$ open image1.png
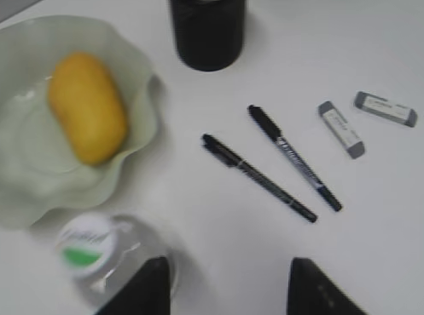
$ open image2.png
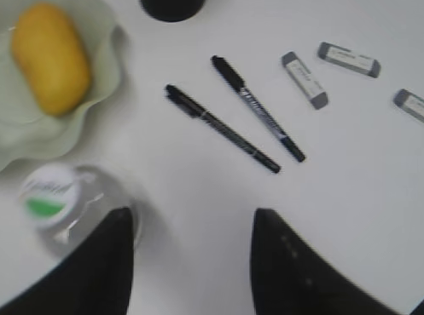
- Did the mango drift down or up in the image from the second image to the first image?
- Down
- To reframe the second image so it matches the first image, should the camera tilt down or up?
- Up
